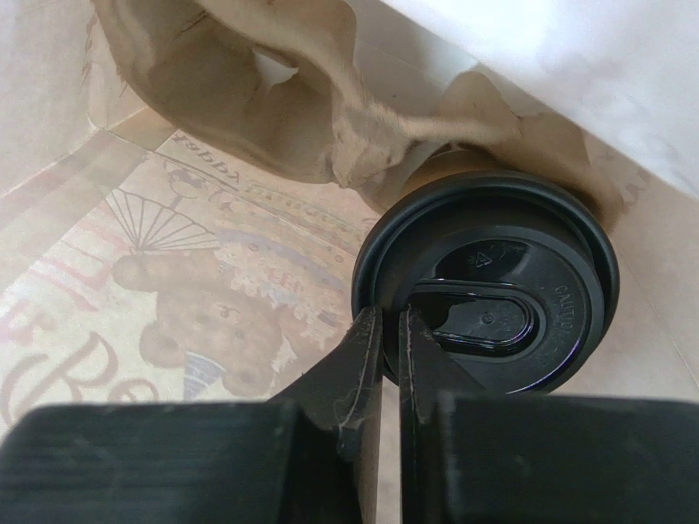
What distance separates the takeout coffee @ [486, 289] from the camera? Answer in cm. Estimated at 14.4 centimetres.
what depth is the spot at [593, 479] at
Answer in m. The depth is 0.029 metres.
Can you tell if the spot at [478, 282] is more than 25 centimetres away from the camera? no
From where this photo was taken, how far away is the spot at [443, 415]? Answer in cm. Around 3.4 centimetres.
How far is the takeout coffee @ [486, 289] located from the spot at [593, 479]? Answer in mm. Estimated: 118 millimetres.
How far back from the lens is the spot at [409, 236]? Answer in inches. Approximately 5.7 inches.
